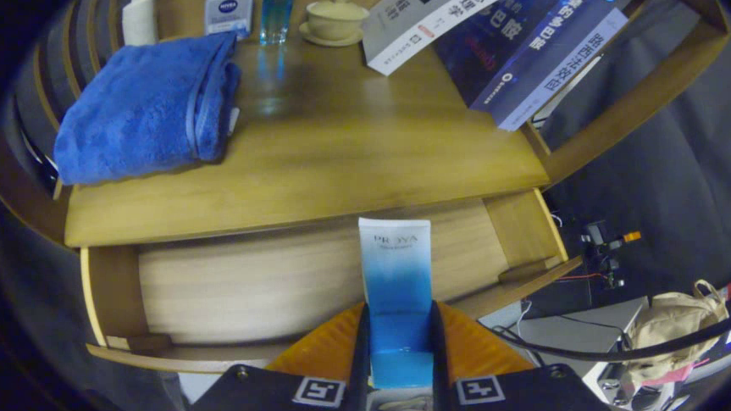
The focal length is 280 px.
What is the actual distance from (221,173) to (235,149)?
0.094 ft

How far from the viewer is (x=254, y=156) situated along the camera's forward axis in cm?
22.1

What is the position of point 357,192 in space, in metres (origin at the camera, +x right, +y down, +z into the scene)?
(-0.007, -0.012, 0.228)

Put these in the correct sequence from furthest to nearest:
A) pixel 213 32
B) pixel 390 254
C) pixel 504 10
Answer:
1. pixel 213 32
2. pixel 504 10
3. pixel 390 254

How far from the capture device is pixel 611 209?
2.303 ft

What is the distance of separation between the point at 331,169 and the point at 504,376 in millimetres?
208

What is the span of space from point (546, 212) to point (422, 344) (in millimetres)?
266

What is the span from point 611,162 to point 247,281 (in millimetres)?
1093

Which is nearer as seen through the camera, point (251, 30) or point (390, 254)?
point (390, 254)

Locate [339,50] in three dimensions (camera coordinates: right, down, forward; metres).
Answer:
(-0.043, -0.235, 0.314)

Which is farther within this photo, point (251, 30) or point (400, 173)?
point (251, 30)

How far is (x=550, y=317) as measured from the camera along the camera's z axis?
76.6 cm

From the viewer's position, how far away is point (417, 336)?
13.0 cm

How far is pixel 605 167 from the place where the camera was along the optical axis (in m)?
0.701

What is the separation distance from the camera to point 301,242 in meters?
0.318

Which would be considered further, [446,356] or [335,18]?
[335,18]

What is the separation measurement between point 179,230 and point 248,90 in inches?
6.95

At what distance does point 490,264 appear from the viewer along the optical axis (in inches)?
14.31

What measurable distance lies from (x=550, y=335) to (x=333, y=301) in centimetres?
74.6

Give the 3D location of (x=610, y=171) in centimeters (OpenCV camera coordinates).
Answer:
(84.9, -14.0, 68.5)

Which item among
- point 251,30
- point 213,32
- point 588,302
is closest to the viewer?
point 213,32

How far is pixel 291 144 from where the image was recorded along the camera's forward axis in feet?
0.771

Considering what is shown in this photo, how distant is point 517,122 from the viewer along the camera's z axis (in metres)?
0.301
